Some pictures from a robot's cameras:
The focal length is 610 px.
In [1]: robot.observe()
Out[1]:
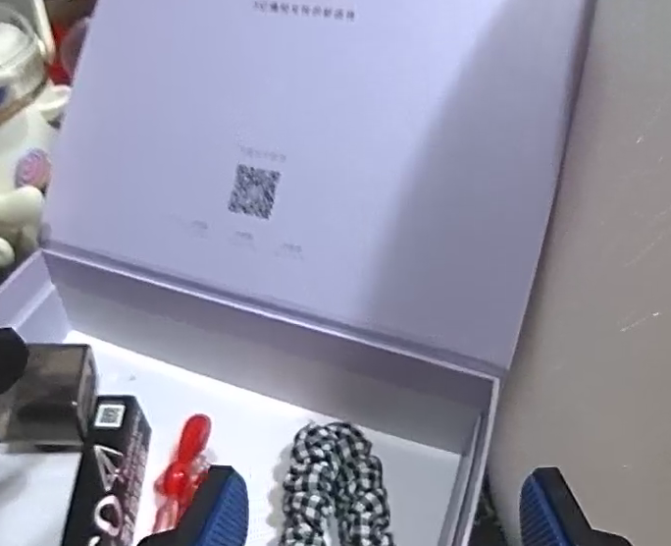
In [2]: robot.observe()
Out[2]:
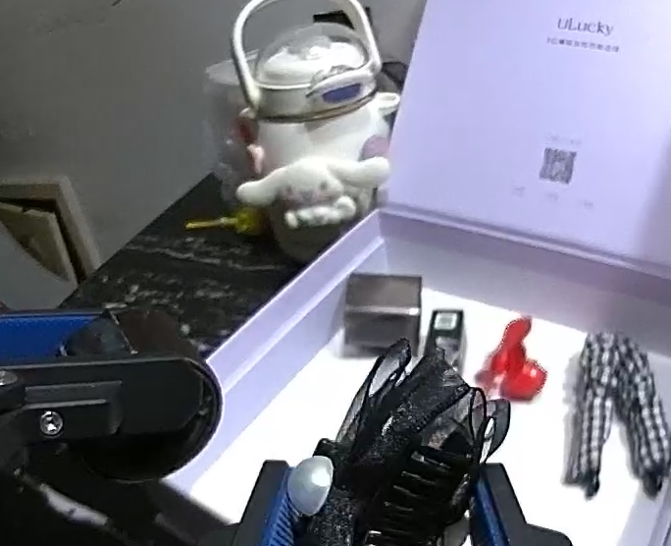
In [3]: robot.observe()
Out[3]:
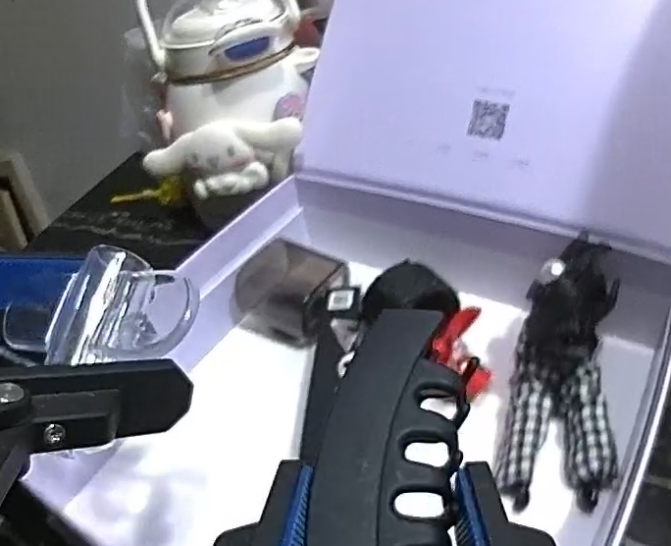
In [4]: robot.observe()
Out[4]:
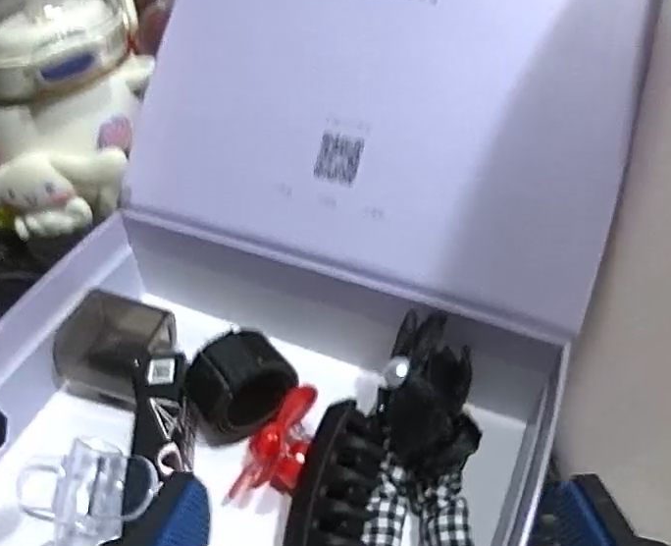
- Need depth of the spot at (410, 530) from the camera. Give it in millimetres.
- around 218 millimeters
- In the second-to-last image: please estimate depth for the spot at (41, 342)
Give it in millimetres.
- around 173 millimeters
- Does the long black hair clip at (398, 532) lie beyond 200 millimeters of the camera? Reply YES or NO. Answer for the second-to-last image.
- NO
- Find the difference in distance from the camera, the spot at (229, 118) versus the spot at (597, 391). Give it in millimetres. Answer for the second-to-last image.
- around 100 millimeters
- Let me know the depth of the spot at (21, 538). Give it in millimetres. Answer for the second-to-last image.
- around 243 millimeters
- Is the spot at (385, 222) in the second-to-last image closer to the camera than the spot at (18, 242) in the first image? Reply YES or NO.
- NO
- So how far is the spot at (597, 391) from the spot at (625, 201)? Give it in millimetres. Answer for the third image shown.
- around 87 millimeters
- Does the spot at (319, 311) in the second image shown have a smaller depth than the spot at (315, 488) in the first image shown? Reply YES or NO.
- NO
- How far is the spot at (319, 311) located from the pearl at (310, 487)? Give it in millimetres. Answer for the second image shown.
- around 251 millimeters
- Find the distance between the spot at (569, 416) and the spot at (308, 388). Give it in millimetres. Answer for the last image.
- around 106 millimeters
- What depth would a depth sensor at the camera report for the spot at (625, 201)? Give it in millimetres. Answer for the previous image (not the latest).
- around 251 millimeters
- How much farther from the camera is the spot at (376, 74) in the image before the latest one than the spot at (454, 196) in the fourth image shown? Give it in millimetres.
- 88 millimeters
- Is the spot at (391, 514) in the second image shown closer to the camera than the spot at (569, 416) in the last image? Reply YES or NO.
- YES
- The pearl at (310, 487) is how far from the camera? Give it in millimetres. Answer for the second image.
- around 104 millimeters
